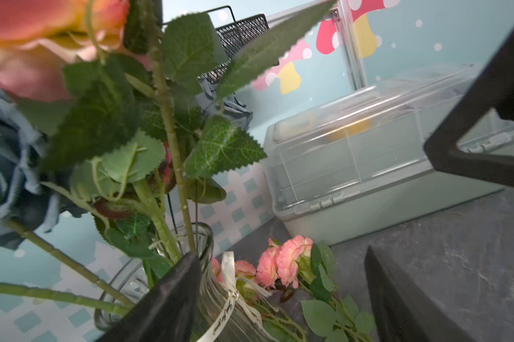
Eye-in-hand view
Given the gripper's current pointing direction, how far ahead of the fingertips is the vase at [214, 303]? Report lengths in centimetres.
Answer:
4.5 cm or so.
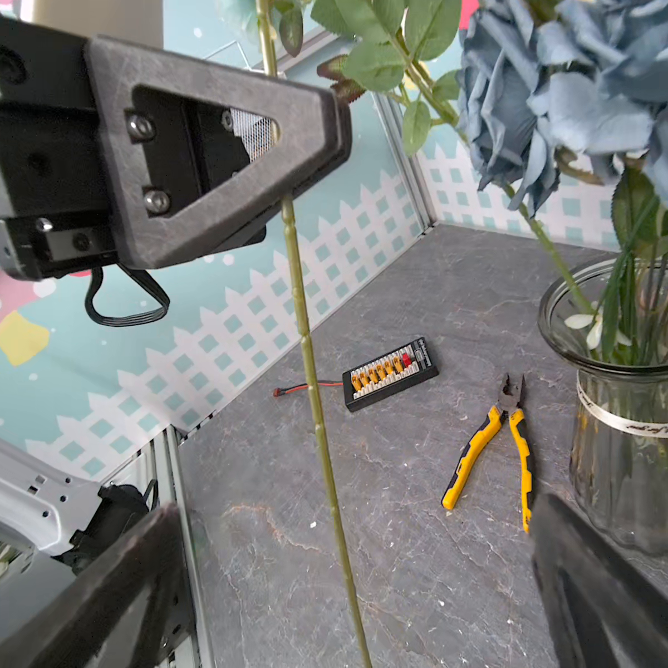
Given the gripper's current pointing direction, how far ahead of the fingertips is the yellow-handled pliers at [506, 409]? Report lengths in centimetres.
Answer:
28.6 cm or so.
